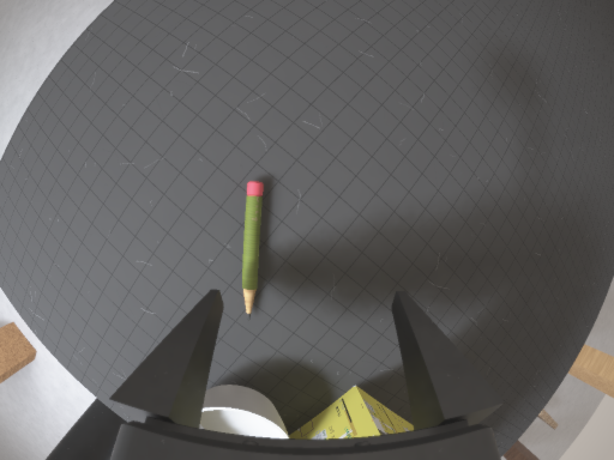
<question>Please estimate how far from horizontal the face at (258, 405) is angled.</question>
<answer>78 deg</answer>
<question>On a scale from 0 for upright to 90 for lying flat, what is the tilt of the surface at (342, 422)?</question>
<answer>0 deg</answer>
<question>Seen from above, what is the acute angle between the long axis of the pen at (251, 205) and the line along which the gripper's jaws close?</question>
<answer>86 deg</answer>
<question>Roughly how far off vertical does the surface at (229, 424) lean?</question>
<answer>90 deg</answer>
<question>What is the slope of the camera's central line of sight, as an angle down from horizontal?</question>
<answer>82 deg</answer>
